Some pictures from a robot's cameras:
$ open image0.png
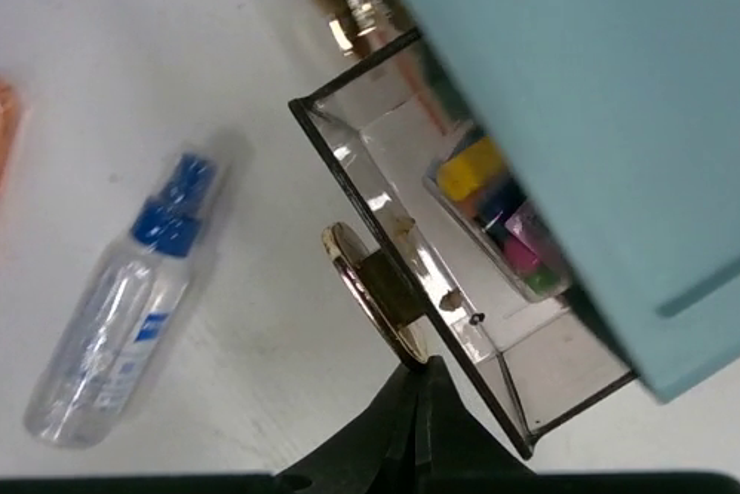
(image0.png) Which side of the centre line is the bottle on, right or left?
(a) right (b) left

(b)

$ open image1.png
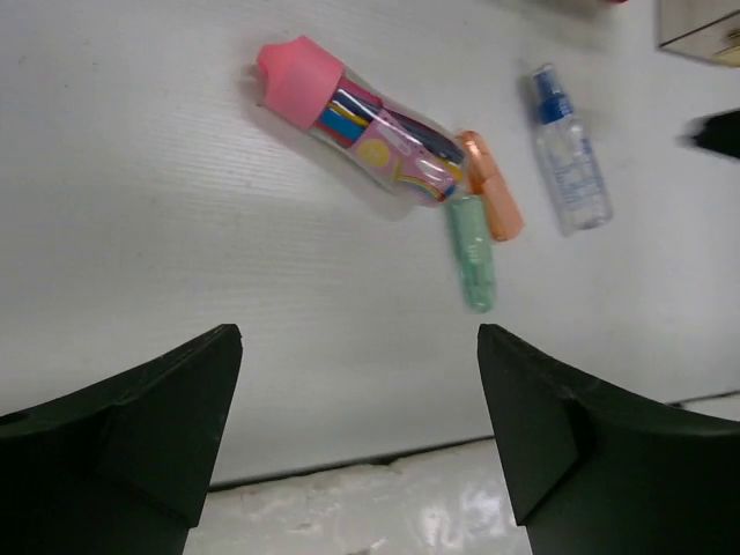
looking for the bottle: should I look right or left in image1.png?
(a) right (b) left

(a)

